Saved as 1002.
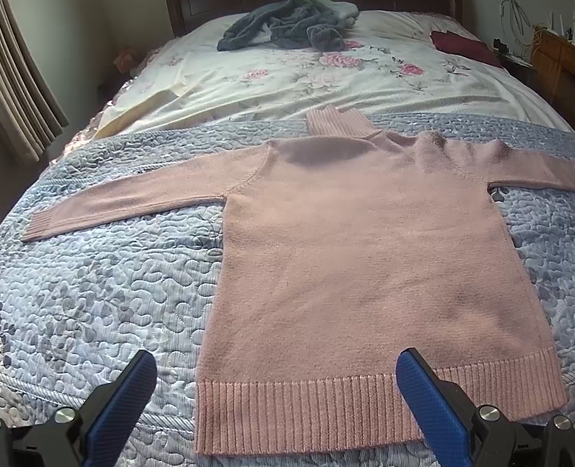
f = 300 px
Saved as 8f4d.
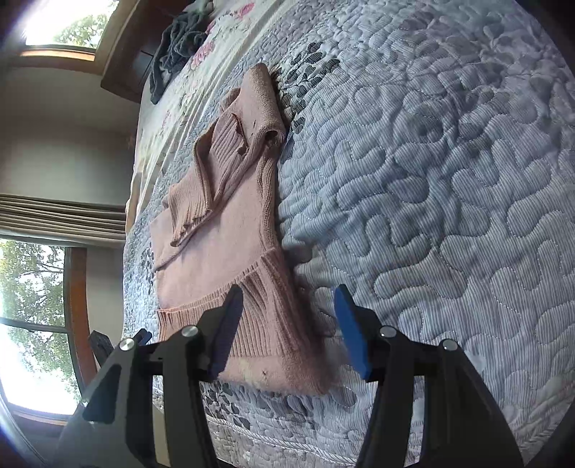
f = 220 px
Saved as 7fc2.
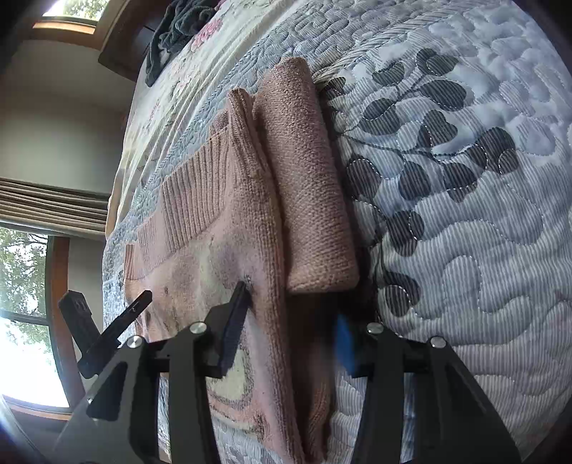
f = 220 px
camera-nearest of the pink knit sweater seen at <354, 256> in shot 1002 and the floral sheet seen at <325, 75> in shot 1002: The pink knit sweater.
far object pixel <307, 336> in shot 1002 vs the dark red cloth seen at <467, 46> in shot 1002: The dark red cloth seen at <467, 46> in shot 1002.
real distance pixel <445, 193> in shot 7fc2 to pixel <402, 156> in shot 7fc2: 2.6 cm.
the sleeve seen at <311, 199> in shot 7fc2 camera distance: 9.8 cm.
